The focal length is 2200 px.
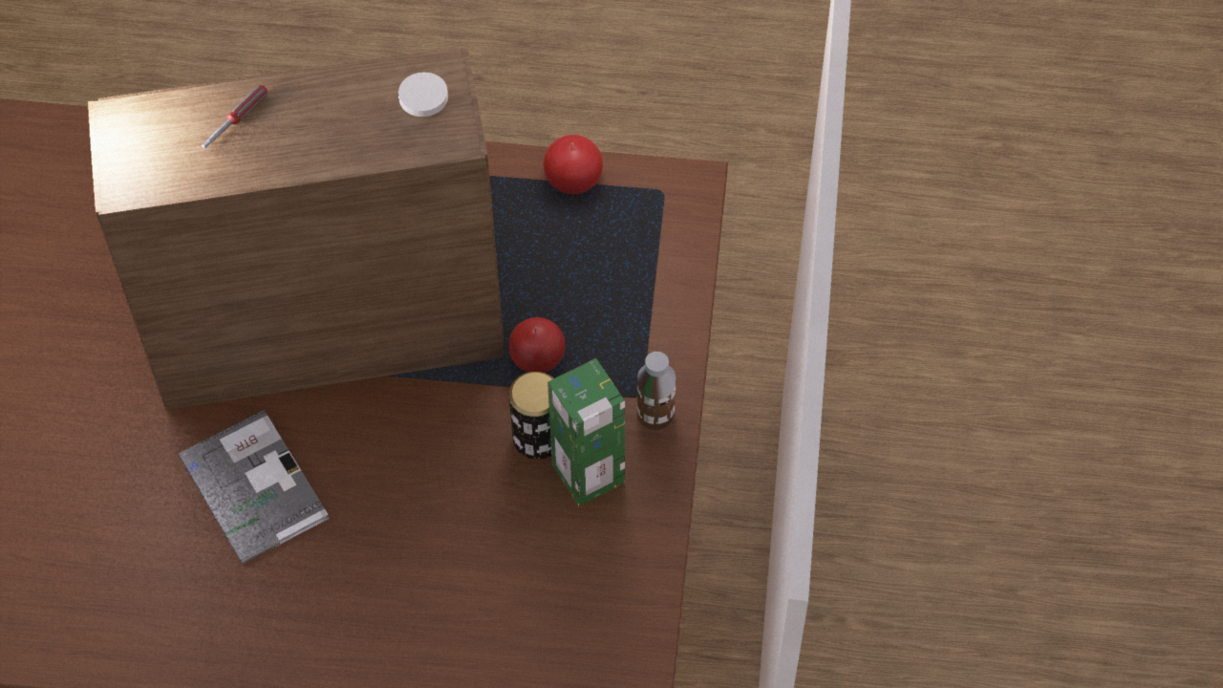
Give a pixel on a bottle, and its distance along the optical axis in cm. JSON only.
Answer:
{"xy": [655, 392], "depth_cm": 282.1}

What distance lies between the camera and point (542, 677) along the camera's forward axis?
2718 millimetres

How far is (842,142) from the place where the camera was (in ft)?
12.915

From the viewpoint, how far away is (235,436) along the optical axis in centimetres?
288.6

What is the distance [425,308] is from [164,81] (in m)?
1.394

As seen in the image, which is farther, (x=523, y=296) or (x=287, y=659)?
(x=523, y=296)

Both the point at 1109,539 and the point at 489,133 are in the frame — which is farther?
the point at 489,133

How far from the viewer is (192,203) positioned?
255.0 cm

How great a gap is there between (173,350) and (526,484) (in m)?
0.485

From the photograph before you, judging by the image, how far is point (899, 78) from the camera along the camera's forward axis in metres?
4.013

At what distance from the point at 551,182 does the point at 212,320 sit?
555 millimetres

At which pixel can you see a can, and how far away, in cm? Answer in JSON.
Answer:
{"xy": [530, 415], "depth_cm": 277.7}

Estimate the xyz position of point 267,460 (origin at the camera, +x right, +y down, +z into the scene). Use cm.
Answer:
(-45.0, 15.2, 286.7)

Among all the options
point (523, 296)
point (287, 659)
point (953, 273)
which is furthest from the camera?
point (953, 273)

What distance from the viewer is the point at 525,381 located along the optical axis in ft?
9.185

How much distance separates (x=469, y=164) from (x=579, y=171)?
477mm

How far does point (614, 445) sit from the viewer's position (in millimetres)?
2761

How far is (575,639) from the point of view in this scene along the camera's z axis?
9.003 feet

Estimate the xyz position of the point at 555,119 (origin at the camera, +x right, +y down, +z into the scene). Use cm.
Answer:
(-10.1, -40.5, 396.6)
